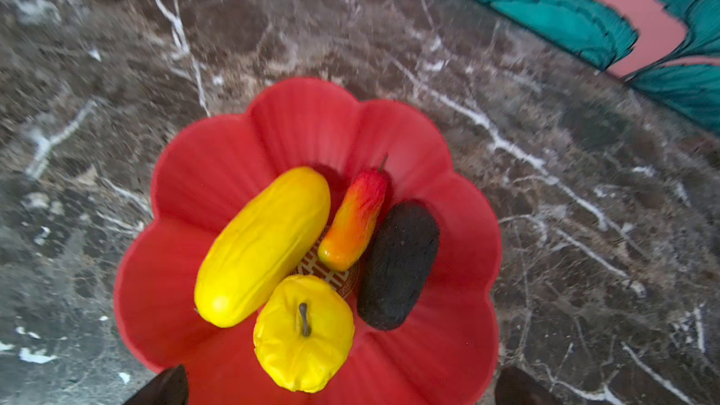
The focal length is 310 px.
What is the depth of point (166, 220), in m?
0.200
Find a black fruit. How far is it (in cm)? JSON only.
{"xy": [405, 241], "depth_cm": 22.0}
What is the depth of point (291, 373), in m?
0.172
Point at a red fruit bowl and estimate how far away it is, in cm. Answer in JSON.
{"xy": [415, 375], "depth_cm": 21.8}
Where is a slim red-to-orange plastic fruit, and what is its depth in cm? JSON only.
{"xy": [348, 237], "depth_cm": 22.3}
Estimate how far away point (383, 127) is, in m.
0.248
